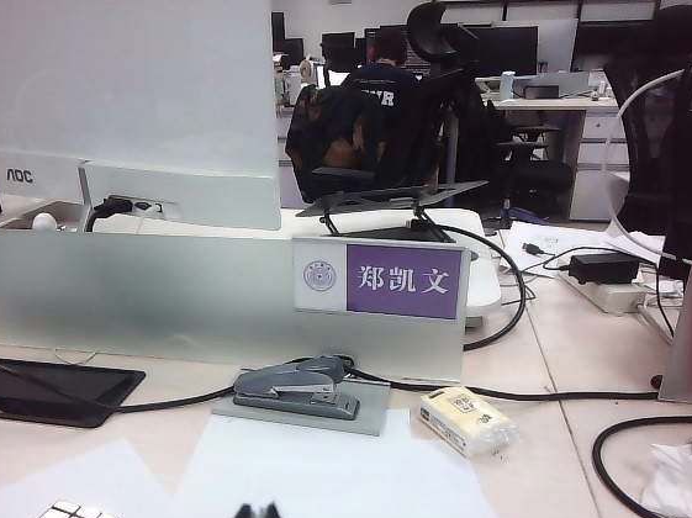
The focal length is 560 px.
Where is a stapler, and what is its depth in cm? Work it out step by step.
Pixel: (300, 387)
Endpoints: (233, 387), (336, 387)
Size in pixels = 336 - 233 = 103 px
True size ≈ 11.2 cm
Depth = focal length · true size / size in pixels = 560 · 11.2 / 103 = 60.9 cm
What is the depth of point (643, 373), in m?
0.655
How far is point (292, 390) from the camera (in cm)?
59.0
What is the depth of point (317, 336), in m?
0.653
